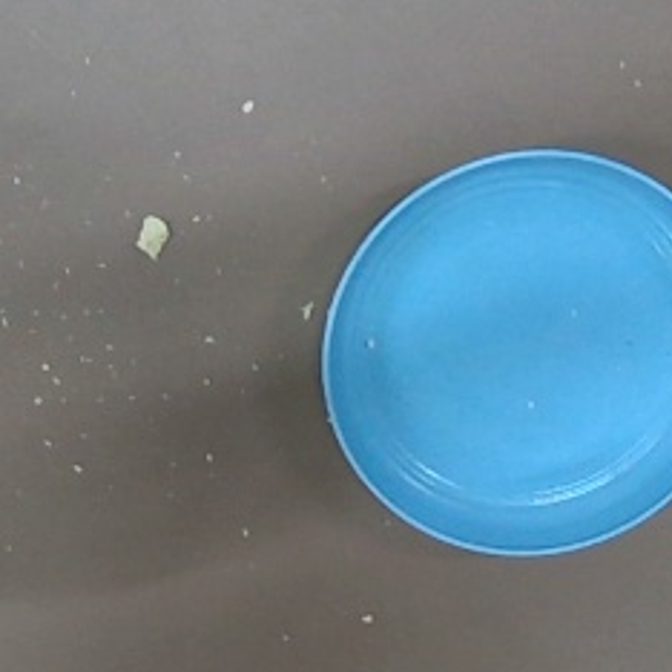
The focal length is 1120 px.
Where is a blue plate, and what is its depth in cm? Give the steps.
Location: (532, 357)
Edges: (532, 153), (532, 552)
Span in pixels = 552 - 153 = 399 px
Real span: about 19.5 cm
Depth = focal length * real span / span in pixels = 1120 * 19.5 / 399 = 54.7 cm
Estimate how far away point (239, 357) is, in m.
0.54
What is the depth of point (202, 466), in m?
0.55
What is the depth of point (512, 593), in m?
0.57
